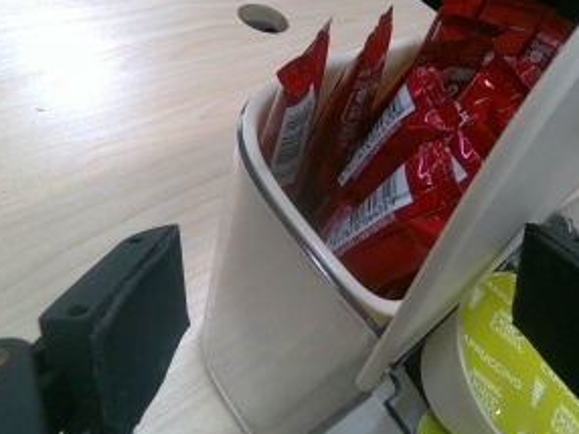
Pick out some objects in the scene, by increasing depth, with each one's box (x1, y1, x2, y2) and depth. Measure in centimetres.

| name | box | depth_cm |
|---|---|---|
| red snack packet | [326, 140, 464, 294] | 10.8 |
| red snack packet | [259, 22, 330, 191] | 10.9 |
| red snack packet | [316, 67, 462, 227] | 11.5 |
| red snack packet | [445, 116, 496, 191] | 11.7 |
| red snack packet | [294, 8, 393, 213] | 13.0 |
| red snack packet | [458, 57, 528, 138] | 14.6 |
| red snack packet | [417, 16, 500, 97] | 14.7 |
| red snack packet | [514, 14, 575, 87] | 17.2 |

